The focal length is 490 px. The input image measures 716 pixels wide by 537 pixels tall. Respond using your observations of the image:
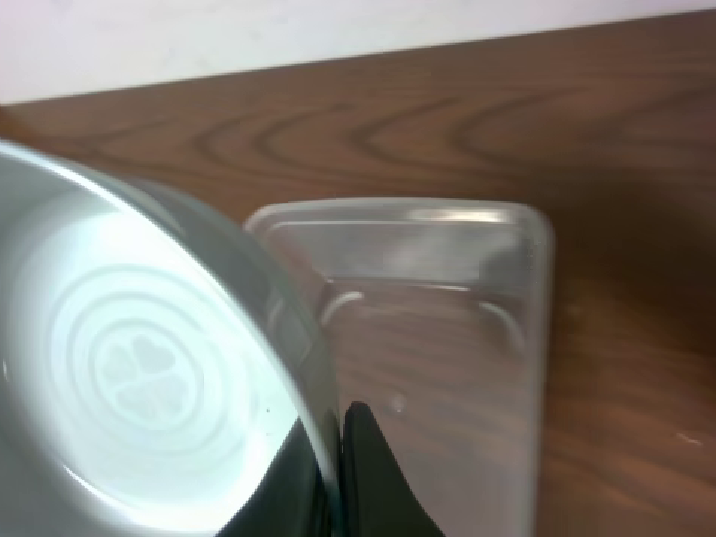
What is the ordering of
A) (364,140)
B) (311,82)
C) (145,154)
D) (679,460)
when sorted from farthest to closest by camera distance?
(145,154), (311,82), (364,140), (679,460)

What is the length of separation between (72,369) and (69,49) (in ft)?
2.015

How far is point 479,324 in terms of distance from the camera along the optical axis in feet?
1.060

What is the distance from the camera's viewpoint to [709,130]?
0.320m

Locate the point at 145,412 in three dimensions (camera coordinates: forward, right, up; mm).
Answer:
(122, -55, -37)

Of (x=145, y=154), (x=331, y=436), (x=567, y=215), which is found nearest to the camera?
(x=331, y=436)

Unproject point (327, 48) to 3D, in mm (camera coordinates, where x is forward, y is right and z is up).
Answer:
(471, -30, 216)

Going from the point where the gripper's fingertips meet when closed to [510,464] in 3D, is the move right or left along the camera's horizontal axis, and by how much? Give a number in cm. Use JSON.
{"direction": "right", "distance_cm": 9.4}

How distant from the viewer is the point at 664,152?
324 mm

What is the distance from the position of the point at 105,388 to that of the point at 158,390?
0.59 inches

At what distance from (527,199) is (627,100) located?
9.8cm

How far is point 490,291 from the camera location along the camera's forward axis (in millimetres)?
327

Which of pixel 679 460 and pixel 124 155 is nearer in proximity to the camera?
pixel 679 460

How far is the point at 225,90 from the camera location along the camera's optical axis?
538 millimetres

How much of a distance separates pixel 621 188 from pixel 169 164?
0.436 meters

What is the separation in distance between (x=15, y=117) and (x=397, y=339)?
759 mm

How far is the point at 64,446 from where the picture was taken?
0.414ft

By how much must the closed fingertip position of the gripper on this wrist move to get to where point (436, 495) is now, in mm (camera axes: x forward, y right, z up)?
(198, 52, -102)

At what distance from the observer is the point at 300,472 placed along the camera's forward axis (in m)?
0.070

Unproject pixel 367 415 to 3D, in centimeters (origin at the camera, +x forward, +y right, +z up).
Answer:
(8.9, 0.2, -2.7)

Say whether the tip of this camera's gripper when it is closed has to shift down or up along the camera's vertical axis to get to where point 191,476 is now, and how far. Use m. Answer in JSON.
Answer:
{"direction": "down", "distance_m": 0.020}

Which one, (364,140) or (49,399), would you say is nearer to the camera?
(49,399)

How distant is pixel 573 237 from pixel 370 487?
0.977 ft

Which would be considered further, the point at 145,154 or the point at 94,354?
the point at 145,154

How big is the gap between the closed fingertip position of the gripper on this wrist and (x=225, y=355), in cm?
3.5

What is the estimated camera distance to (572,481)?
10.68 inches

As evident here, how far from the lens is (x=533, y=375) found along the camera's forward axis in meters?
0.299
